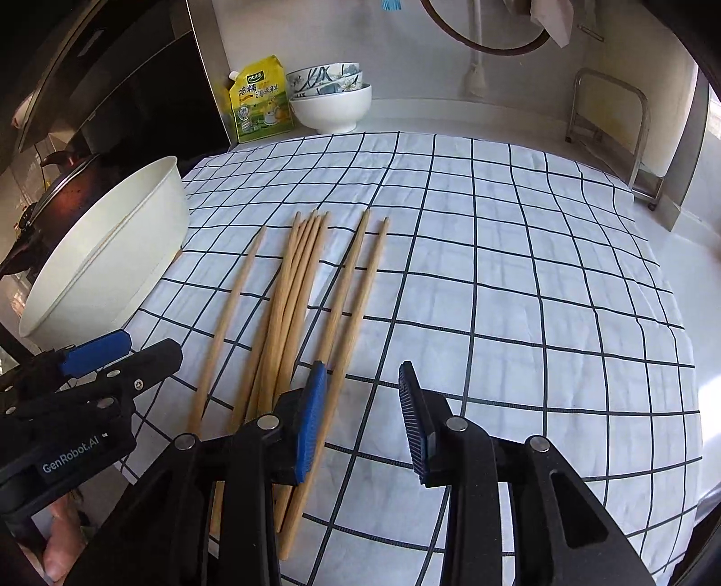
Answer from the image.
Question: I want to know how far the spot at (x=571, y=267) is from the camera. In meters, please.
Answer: Estimated at 0.170m.

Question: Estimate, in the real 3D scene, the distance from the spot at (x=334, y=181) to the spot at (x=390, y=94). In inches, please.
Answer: 11.5in

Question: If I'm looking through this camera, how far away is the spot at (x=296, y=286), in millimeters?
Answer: Somewhere near 181mm.

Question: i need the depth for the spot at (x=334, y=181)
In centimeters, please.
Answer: That's 27.8cm.

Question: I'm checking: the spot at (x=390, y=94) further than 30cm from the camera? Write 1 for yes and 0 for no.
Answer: 1

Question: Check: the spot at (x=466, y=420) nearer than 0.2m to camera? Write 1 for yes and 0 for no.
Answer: 1

